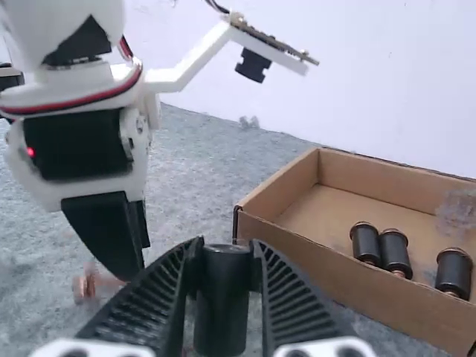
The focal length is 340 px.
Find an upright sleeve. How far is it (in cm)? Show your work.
Position in the image: (222, 298)
Opposite edges: (196, 298), (249, 303)
Size in the image = sqrt((249 - 196)^2 + (303 - 298)^2) = 53 px
True size: about 2.0 cm
Distance = focal length * true size / size in the image = 340 * 2.0 / 53 = 12.8 cm
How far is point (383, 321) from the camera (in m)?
0.201
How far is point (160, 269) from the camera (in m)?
0.107
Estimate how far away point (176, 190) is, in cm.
35.1
